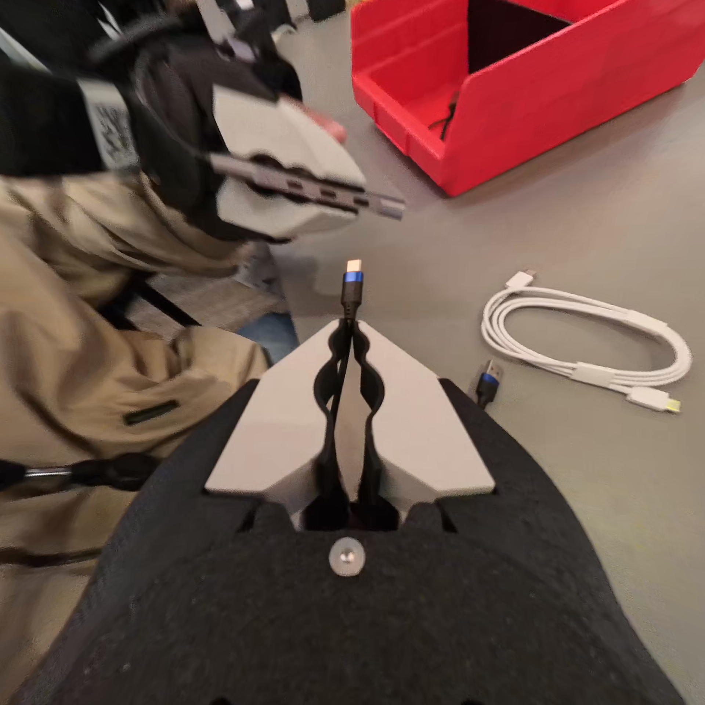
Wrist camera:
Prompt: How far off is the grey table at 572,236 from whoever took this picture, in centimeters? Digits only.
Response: 25.1

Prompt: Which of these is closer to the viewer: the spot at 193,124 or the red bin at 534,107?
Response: spot at 193,124

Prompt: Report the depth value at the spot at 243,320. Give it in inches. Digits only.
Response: 47.5

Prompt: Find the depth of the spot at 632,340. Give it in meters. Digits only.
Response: 0.205

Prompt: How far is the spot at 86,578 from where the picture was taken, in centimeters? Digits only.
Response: 19.4

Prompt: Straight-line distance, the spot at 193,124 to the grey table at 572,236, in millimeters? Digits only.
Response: 291

